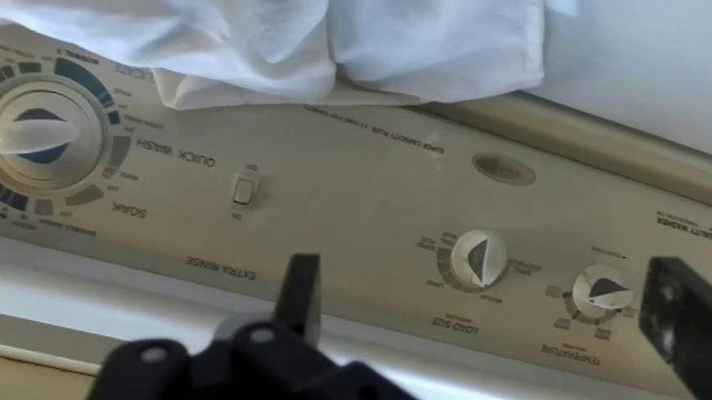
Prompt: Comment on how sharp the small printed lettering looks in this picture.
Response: Soft and slightly blurry

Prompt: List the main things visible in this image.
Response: Washer control panel, knobs, switch, white cloth, black gripper

Prompt: For this image, determine the depth of the surface at (x=269, y=78). In mm, please. Answer in a sentence.
Response: The depth is 318 millimetres.

Prompt: Distance from camera: which is greater, the surface at (x=112, y=362) or the surface at (x=451, y=338)? Answer in a sentence.
Response: The surface at (x=451, y=338) is more distant.

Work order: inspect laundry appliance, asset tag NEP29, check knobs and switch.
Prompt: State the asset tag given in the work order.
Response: NEP29

Prompt: Assess if the surface at (x=654, y=53) is at a larger distance from the camera than the surface at (x=537, y=370). Answer yes or no.
Response: no

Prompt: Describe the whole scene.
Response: A washing machine's control panel is seen upside down, with three knobs, a small switch and printed labels. A white cloth is draped over part of the panel near the top of the view. Black gripper parts reach in from the lower part of the frame.

